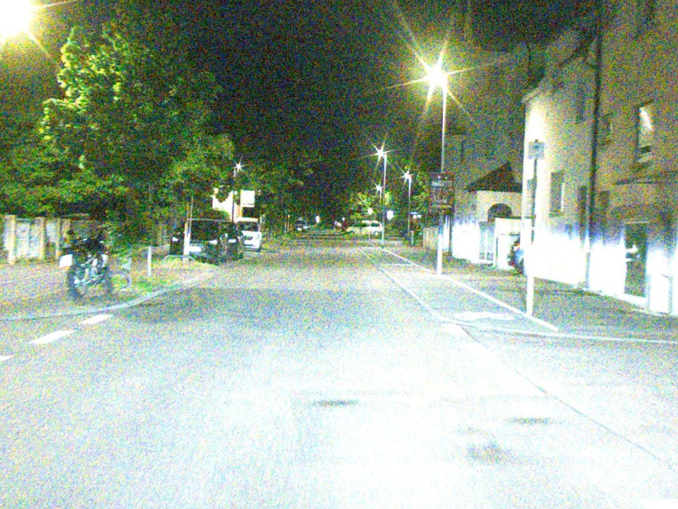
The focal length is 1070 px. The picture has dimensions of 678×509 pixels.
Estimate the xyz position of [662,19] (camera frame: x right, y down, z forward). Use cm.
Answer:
(637, -440, 2077)

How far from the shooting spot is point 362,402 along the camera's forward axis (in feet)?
30.9

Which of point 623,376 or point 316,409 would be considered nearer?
point 316,409

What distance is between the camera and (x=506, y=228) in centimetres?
4093

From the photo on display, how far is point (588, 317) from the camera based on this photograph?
18.0 m

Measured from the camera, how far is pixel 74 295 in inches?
821

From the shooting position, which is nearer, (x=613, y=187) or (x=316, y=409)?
(x=316, y=409)

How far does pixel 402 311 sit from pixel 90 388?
381 inches

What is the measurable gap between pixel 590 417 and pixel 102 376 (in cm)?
490

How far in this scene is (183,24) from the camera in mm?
24226

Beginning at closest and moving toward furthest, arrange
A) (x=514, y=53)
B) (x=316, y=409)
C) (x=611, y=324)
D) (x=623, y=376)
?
(x=316, y=409), (x=623, y=376), (x=611, y=324), (x=514, y=53)

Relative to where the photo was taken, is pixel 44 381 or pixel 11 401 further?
pixel 44 381

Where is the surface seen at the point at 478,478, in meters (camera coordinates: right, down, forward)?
(0.87, 1.33, 6.71)

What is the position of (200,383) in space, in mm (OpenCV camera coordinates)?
(-1329, 1183, 10431)

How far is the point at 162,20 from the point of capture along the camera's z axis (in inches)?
943

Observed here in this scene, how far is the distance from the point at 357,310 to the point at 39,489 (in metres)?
13.3

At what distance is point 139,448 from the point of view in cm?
751

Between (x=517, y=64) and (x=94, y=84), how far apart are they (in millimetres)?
25230

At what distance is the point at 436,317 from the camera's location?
1810 centimetres

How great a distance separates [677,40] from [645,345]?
824cm

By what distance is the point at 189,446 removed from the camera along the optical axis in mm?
7661

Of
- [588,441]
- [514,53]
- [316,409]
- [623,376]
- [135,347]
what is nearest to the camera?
[588,441]

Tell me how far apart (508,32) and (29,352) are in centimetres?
3749
